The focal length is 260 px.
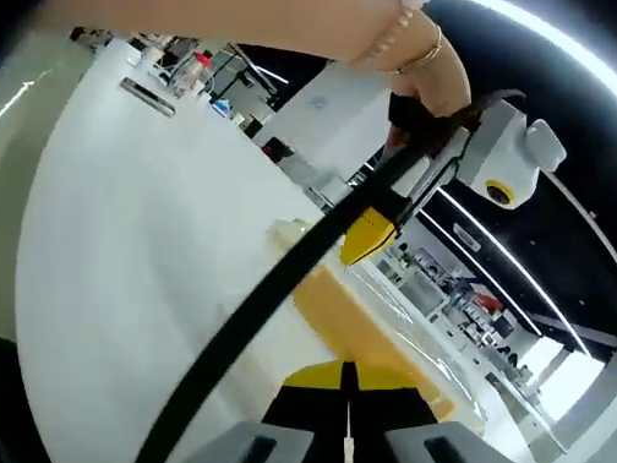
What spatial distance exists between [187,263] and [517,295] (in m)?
5.402

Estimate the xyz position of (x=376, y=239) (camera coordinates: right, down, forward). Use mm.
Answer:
(49, 6, 182)

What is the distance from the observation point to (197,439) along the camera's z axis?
77 millimetres

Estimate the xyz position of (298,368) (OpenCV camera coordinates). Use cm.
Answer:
(-1.1, 10.1, 17.4)

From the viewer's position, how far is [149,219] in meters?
0.183

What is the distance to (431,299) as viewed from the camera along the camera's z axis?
6.616 feet

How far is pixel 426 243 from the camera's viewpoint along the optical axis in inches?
179.09

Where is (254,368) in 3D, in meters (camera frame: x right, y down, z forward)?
(-0.037, 0.084, 0.144)

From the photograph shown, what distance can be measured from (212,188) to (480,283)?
16.647 ft

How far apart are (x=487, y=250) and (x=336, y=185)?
10.783 feet

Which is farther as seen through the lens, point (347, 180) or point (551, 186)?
point (347, 180)

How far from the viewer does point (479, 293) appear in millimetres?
4007

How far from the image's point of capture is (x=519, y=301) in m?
3.582

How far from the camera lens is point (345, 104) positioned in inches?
118.21

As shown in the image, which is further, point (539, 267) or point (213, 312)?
point (539, 267)

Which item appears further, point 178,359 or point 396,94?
point 396,94

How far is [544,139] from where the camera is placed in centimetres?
11.6

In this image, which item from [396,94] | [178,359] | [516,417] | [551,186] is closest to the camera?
[178,359]

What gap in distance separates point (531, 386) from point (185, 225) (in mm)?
6136

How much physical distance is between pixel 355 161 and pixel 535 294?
425.6 centimetres

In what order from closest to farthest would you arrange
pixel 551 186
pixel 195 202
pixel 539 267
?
1. pixel 195 202
2. pixel 551 186
3. pixel 539 267

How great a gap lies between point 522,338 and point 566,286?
1558 millimetres

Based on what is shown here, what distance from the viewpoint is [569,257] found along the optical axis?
216.0cm
